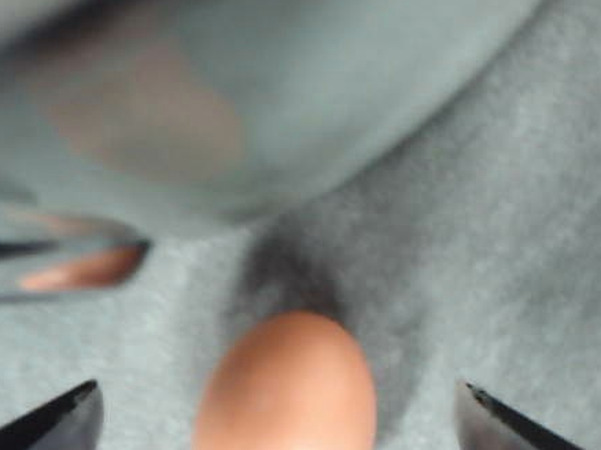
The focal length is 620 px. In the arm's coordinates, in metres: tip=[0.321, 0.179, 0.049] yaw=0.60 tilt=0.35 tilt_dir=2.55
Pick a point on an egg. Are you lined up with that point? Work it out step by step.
Egg: at (286, 431)
Spot straight below the gripper: (289, 396)
Offset right in the picture ≈ -0.001 m
Offset up in the picture ≈ -0.008 m
Picture right, in the arm's axes = (cos(yaw), sin(yaw)) = (cos(0.60), sin(0.60)) = (0.825, 0.565)
Picture up, in the arm's axes = (-sin(yaw), cos(yaw)) = (-0.565, 0.825)
Move = offset right · picture right + offset up · picture up = -0.001 · (0.825, 0.565) + (-0.008) · (-0.565, 0.825) = (0.004, -0.007) m
New position = tip + move = (0.321, 0.179) + (0.004, -0.007) = (0.325, 0.172) m
Length of the move = √(0.004² + (-0.007)²) = 0.008 m
Lined up (within 0.02 m)? 0.008 < 0.02, so yes
